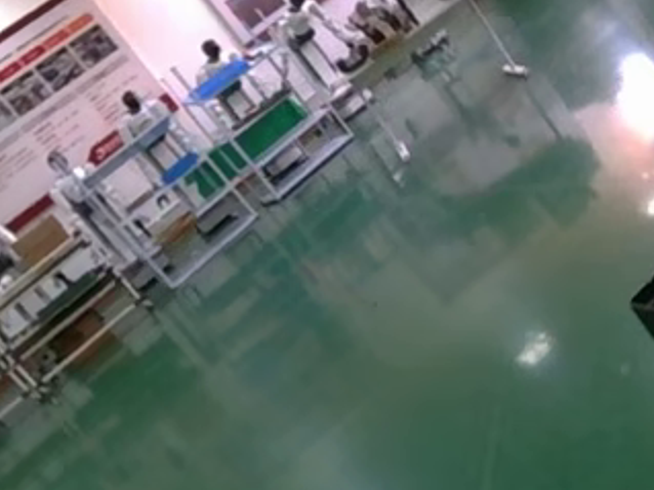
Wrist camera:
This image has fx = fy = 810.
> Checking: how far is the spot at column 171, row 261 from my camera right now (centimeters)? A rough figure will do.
696 cm.
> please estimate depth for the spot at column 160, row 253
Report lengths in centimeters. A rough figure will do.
694 cm.
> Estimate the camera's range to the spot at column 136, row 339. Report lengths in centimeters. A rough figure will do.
614 cm.
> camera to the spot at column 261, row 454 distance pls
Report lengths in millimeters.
3359 mm.
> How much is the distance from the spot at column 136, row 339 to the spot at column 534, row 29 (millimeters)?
3769 mm.
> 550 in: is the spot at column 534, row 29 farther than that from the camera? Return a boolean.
False
